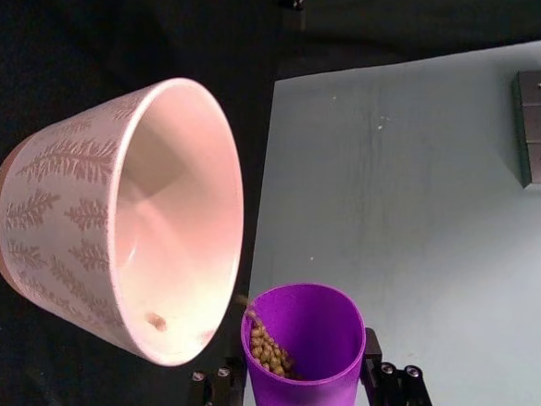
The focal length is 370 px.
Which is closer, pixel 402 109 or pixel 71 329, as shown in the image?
pixel 71 329

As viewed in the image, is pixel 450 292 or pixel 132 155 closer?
pixel 132 155

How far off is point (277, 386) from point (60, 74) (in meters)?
0.183

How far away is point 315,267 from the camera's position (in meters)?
0.778

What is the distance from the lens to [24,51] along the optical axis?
170mm

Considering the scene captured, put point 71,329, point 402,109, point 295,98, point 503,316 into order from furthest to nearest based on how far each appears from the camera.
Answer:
point 295,98
point 402,109
point 503,316
point 71,329

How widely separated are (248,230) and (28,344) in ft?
1.083

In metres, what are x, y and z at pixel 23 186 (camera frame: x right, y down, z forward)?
(-0.097, -0.006, 0.144)

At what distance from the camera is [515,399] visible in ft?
2.039

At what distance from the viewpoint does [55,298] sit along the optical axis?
144 millimetres

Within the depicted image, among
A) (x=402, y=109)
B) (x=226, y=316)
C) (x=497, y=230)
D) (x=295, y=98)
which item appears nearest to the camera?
(x=226, y=316)

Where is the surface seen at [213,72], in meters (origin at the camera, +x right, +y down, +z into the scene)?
(-0.059, -0.136, 0.382)

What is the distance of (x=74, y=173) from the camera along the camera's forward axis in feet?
0.423

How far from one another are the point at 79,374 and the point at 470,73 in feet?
3.092

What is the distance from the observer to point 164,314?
20.0 centimetres

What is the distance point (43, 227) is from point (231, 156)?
0.381 ft

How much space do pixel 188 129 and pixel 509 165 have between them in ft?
2.544

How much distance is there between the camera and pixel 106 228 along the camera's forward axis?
118 mm

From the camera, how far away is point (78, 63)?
20.1 cm

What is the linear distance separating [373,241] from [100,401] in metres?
0.631

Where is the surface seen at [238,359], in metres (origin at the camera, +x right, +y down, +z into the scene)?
(-0.013, 0.063, 0.145)

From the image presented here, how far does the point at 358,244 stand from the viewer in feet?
2.535

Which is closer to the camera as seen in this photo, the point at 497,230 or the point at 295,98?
the point at 497,230
